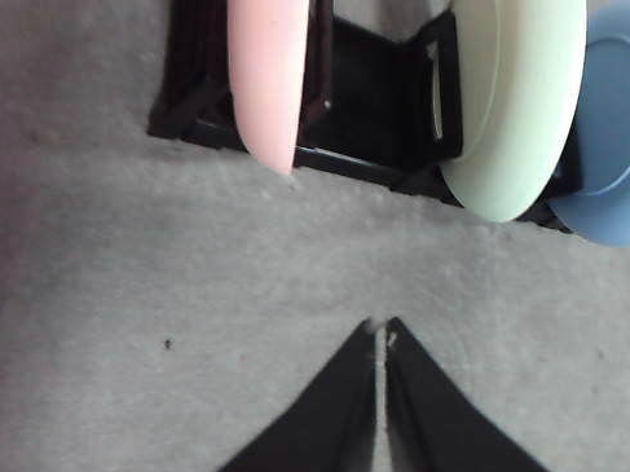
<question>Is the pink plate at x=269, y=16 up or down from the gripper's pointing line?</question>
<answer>Up</answer>
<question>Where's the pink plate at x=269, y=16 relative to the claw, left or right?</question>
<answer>Left</answer>
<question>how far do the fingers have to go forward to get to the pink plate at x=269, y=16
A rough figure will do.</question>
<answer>0.12 metres</answer>
